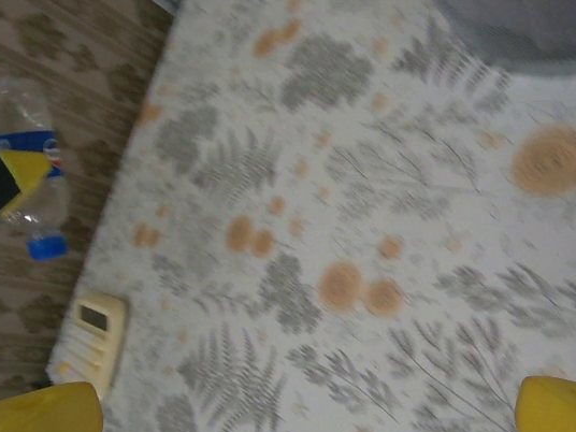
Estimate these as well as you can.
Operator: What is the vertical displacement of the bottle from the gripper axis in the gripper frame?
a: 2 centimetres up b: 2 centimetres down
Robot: a
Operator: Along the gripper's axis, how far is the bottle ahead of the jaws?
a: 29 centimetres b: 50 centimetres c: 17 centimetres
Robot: a
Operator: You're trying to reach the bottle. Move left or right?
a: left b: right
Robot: a
